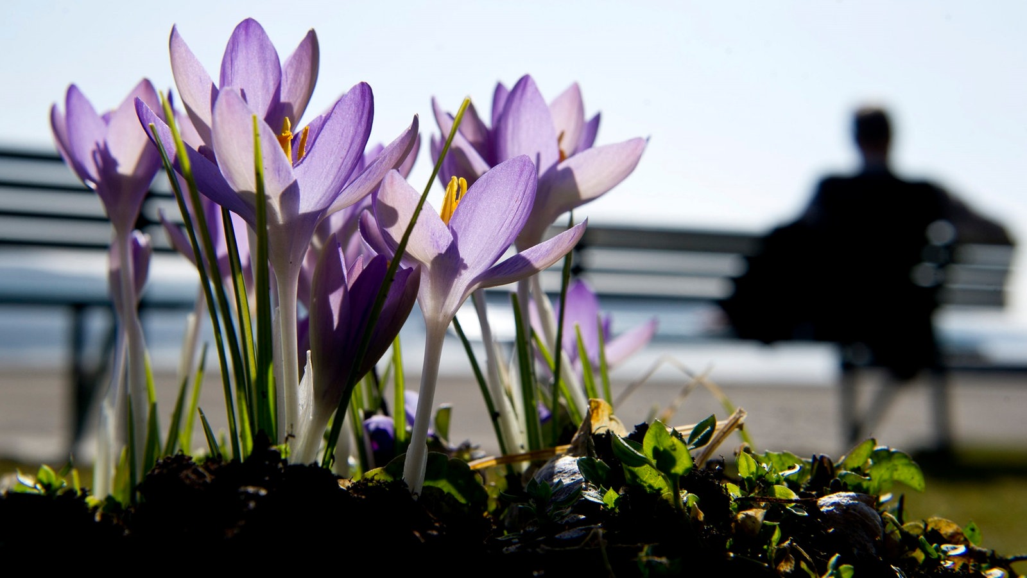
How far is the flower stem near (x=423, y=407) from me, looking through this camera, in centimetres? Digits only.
29.9

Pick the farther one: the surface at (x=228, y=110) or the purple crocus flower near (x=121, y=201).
purple crocus flower near (x=121, y=201)

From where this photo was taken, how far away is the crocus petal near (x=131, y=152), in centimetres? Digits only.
35.7

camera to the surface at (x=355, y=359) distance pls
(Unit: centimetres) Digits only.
30.0

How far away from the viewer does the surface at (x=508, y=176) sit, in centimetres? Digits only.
28.9

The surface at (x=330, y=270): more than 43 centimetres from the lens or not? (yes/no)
No

